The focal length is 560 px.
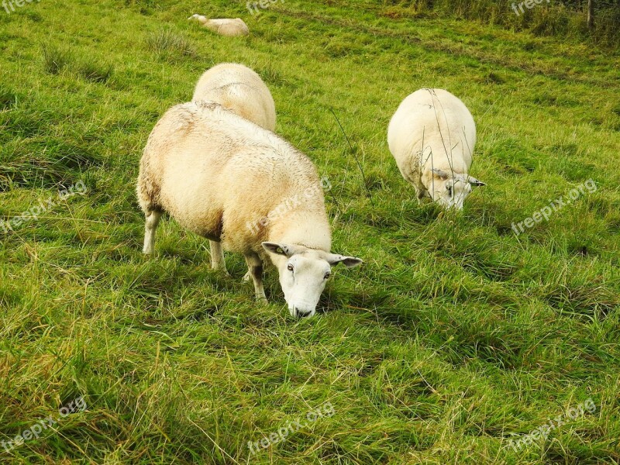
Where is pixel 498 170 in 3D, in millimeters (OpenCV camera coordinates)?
(2610, -852, 7727)

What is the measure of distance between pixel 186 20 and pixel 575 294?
39.5ft

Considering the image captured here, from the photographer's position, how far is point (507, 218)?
5934 millimetres

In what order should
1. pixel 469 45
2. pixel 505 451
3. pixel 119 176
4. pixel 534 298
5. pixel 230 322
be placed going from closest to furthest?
pixel 505 451
pixel 230 322
pixel 534 298
pixel 119 176
pixel 469 45

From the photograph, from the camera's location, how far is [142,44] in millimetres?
9984

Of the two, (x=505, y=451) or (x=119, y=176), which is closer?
(x=505, y=451)

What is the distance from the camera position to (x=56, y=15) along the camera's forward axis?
435 inches

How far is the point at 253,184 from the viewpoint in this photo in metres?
3.85

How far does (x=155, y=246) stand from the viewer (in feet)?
14.1

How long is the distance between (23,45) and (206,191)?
628 centimetres

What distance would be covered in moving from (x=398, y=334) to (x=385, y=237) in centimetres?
155

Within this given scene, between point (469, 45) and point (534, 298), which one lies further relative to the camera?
point (469, 45)

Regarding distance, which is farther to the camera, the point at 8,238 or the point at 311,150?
the point at 311,150

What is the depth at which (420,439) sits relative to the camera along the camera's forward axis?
2.71 m

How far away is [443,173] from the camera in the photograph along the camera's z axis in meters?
5.88

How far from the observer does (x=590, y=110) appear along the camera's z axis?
39.8 ft

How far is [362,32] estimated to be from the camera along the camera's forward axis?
15398mm

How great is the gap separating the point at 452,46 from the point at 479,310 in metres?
12.8

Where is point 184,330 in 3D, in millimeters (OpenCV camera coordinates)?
(-723, 563, 3207)

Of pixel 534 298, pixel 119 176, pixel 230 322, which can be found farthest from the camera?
pixel 119 176

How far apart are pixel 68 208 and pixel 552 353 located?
3630 millimetres

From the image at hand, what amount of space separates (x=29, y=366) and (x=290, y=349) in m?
1.34

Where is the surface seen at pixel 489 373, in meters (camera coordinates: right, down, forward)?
(1.12, 0.88, 3.48)
